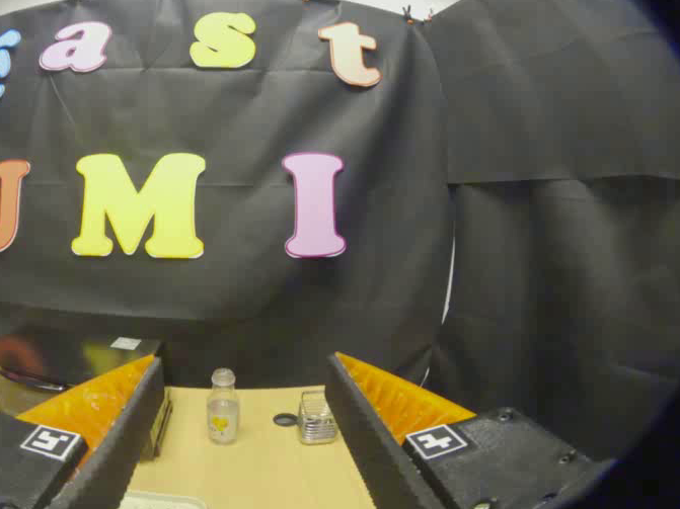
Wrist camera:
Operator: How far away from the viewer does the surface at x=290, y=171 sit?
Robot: about 32.9 in
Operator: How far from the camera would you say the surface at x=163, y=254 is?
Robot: about 29.3 in
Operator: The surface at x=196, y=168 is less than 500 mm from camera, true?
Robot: no
